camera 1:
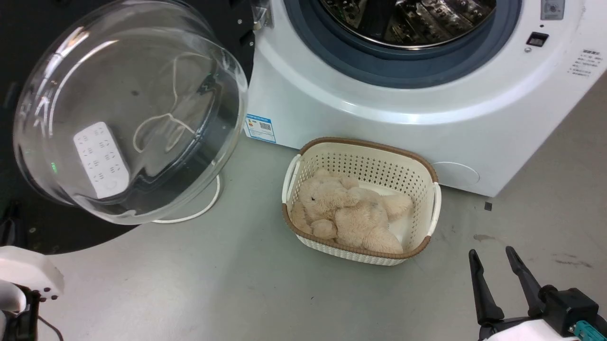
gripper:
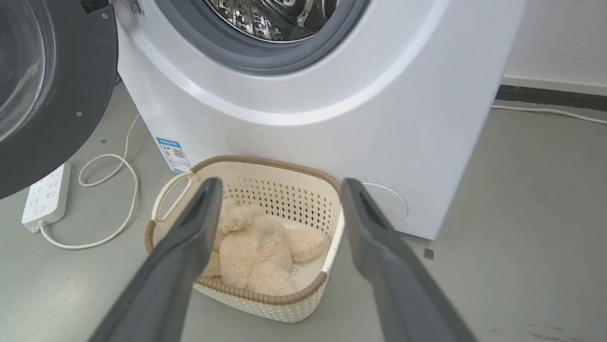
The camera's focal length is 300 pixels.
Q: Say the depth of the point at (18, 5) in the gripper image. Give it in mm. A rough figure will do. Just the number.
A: 320
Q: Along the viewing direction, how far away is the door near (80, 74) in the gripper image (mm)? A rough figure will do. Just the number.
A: 404
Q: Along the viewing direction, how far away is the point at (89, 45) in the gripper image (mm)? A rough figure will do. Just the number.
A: 399
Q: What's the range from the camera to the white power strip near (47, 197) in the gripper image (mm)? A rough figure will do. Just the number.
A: 712
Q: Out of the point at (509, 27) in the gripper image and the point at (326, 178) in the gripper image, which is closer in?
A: point at (509, 27) in the gripper image
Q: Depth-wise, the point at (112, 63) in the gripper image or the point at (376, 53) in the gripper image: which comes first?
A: point at (376, 53) in the gripper image
